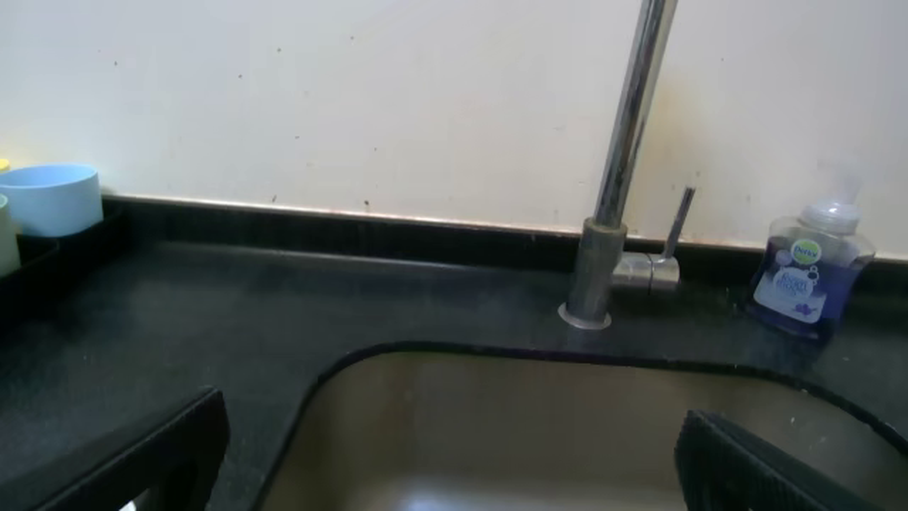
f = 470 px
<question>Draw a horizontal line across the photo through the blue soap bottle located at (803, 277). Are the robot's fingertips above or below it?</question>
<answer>Below</answer>
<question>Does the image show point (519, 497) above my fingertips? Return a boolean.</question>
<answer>False</answer>
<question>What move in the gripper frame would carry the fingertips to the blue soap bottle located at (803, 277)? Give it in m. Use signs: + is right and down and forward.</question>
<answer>(0.301, 0.127, 0.282)</answer>
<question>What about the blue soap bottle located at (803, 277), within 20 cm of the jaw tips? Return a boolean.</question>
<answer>False</answer>
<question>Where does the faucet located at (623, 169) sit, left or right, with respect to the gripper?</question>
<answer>right</answer>
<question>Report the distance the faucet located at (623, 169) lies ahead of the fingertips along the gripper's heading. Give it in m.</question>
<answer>0.280</answer>
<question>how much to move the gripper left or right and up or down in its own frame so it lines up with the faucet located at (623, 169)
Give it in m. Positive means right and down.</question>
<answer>(0.126, 0.031)</answer>
